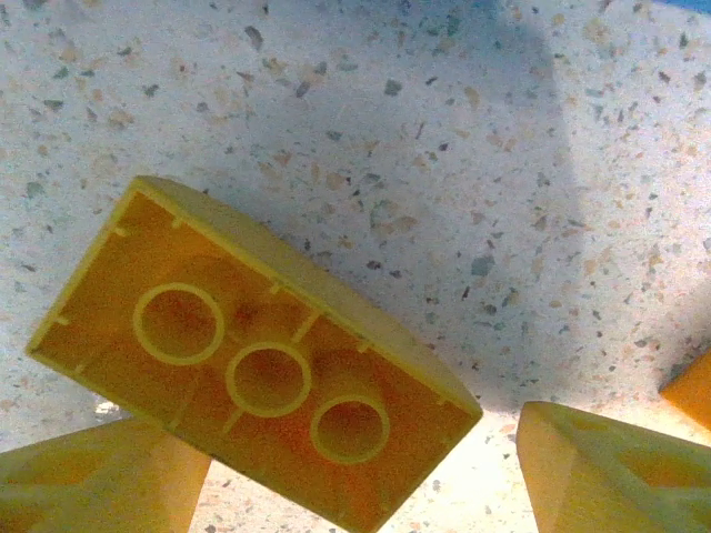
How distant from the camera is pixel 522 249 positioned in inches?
3.48

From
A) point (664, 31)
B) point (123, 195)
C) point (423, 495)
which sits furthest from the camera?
point (423, 495)

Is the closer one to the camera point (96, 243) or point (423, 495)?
point (96, 243)

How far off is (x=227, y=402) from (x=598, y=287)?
0.078 metres

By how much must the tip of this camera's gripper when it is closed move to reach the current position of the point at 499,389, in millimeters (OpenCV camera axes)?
(31, -7, 3)

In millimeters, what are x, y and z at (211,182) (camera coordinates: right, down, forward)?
(-27, -15, 80)

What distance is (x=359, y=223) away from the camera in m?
0.085

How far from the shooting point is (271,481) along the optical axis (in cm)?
7.1

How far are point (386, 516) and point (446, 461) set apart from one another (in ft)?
0.098

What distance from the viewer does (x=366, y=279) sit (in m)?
0.088

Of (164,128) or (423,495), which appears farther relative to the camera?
(423,495)

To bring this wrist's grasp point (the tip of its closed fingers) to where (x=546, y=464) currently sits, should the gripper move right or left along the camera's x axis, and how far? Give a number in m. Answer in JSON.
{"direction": "right", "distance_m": 0.034}

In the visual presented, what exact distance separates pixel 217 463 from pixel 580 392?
84mm

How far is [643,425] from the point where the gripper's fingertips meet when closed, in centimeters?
6.8

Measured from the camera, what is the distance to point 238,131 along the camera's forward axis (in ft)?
0.257

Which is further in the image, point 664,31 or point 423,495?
point 423,495

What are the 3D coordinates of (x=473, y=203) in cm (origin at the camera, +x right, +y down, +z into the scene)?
(2.3, -1.2, 8.5)

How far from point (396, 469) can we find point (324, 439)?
15mm

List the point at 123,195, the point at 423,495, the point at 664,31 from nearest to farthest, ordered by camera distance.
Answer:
the point at 123,195 < the point at 664,31 < the point at 423,495

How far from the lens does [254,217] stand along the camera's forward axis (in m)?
0.083

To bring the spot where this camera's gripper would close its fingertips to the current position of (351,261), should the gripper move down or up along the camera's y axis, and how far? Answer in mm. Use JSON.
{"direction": "up", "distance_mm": 35}

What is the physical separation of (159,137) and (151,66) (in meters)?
0.012

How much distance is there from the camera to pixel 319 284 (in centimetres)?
7.2

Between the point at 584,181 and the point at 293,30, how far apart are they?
62 mm

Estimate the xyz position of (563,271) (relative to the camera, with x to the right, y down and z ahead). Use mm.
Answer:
(44, 1, 90)

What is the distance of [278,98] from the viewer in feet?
0.254

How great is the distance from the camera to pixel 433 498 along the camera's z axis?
0.103m
